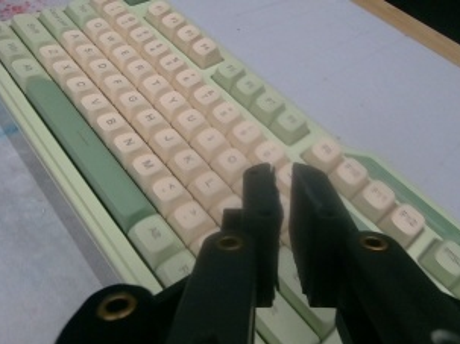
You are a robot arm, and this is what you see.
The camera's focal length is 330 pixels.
(1) Hey, quick question: would the green space bar at pixel column 123, row 200 be narrow enough for the gripper if the fingers open to 2.9 centimeters?
(a) No
(b) Yes
Solution: (b) Yes
(2) Take the keyboard at pixel column 149, row 117 as the reference point: in the frame, is the green space bar at pixel column 123, row 200 up or down from it?
(a) up
(b) down
Solution: (b) down
